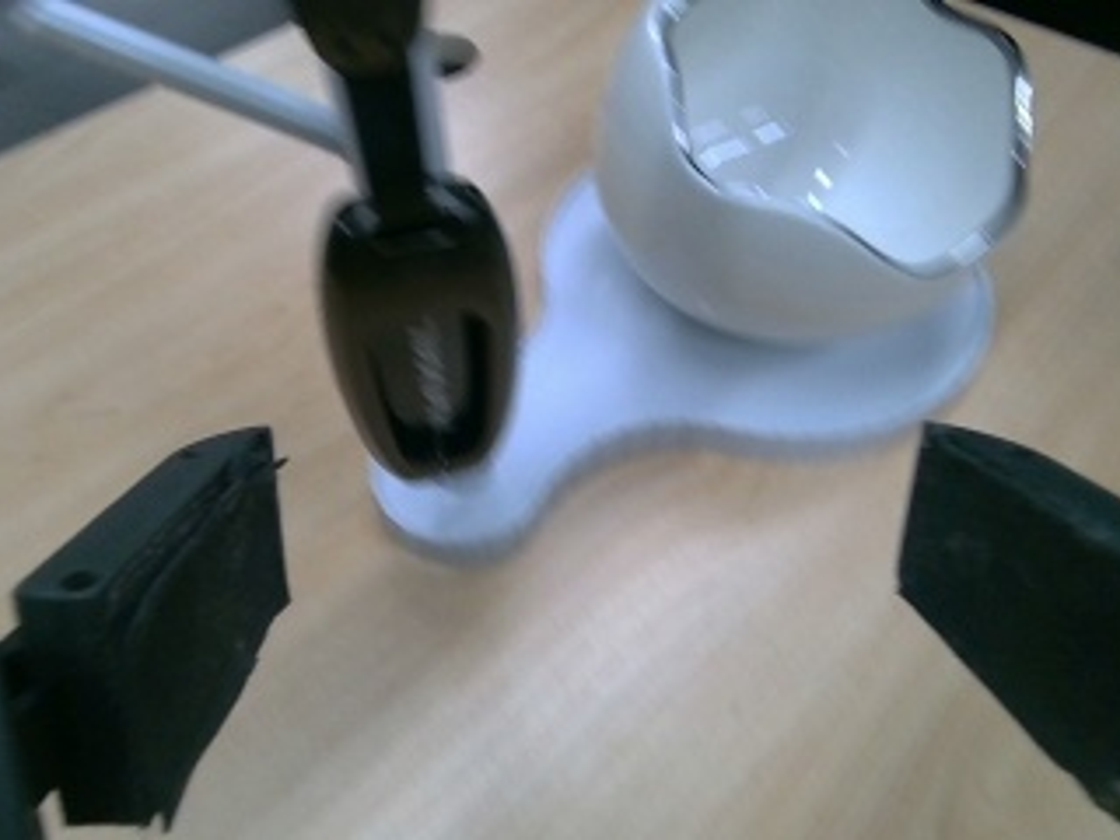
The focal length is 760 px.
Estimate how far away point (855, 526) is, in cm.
24.2
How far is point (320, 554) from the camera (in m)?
0.242
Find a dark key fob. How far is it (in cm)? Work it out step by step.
Location: (414, 281)
Endpoints: (330, 351), (515, 314)
Size in pixels = sqrt((515 - 330)**2 + (351 - 314)**2) = 189 px
Real size ~ 4.0 cm
Distance from the camera = focal length * real size / size in pixels = 760 * 4.0 / 189 = 16.1 cm
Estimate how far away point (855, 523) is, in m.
0.242
